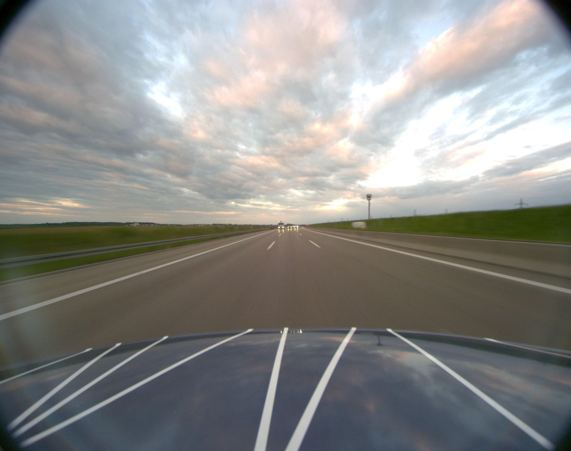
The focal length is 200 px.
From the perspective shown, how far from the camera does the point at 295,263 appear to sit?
8.67 m

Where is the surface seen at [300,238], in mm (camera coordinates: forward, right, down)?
(24413, 1672, 1334)

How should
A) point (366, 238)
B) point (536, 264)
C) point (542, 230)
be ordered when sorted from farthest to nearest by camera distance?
point (542, 230) > point (366, 238) > point (536, 264)

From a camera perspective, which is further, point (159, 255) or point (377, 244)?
point (377, 244)

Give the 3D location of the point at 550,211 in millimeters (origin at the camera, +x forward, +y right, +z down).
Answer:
(24943, 32873, -1997)

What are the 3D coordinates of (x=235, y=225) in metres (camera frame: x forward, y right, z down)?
(47.13, -11.96, -0.62)

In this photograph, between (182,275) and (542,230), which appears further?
(542,230)

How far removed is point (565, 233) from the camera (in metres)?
21.1

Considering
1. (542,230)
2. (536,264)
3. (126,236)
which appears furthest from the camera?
(542,230)

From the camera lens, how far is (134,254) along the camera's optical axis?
1215 cm

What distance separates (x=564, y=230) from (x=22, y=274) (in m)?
41.9

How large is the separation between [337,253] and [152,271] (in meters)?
8.98

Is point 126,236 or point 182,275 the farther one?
point 126,236

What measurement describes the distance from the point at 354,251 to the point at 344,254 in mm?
1258

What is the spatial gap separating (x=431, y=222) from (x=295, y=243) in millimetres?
39478

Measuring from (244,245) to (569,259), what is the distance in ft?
54.1

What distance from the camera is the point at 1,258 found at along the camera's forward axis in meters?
8.07

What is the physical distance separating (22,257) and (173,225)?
12872 millimetres

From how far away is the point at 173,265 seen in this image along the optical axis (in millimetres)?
9192

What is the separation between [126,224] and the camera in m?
15.0

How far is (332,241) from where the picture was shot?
781 inches

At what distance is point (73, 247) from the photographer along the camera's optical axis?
10948 millimetres

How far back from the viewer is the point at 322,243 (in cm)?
1735
